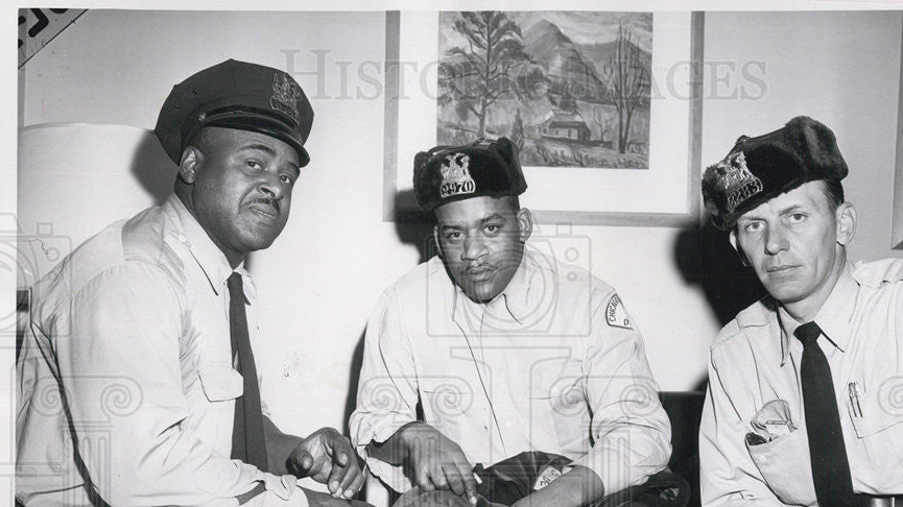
[request] In this picture, how far from the camera is the fur hat with badge at <770, 168>? Roughly is fine. Reply in plain English.
[reply] The fur hat with badge at <770, 168> has a depth from the camera of 1.6 meters.
[request] How far is the black peaked police cap at <235, 106> from where the picture was taken? Roughly is fine. Reply in plain English.
[reply] The scene depth at the black peaked police cap at <235, 106> is 1.6 meters.
